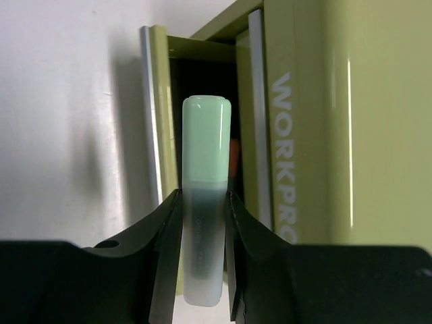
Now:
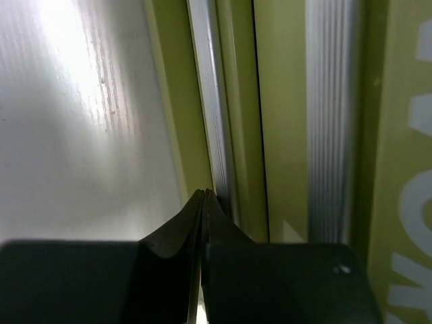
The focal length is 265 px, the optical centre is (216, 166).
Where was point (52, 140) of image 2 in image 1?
[134, 136]
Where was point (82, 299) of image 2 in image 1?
on the gripper
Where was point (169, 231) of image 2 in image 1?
on the gripper
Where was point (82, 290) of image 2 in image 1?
on the gripper
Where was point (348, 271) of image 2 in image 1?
on the gripper
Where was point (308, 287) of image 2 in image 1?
on the gripper
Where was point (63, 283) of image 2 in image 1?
on the gripper
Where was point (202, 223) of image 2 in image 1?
on the gripper
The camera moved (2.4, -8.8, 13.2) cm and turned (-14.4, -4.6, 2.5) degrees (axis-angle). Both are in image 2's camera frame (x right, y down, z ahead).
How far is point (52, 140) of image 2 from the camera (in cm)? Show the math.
In image 1: (134, 136)
Lens distortion: small
Corrected for the turn = (134, 136) rotated by (14.4, 4.6, -2.5) degrees = (150, 70)
Shift in x = 150 - 52 = 98 px
Pixels from centre = 150 - 216 = -66 px
Depth = (focal length · move right - pixels from centre · move ahead) / shift = (265 · 2.4 - (-66) · 13.2) / 98 = (636 - (-871.2)) / 98 = 1507.2 / 98 = 15.4 cm
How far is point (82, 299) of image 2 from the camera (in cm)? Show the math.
In image 1: it moves with the camera, so can't triangulate
Depth ≈ 2.9 cm
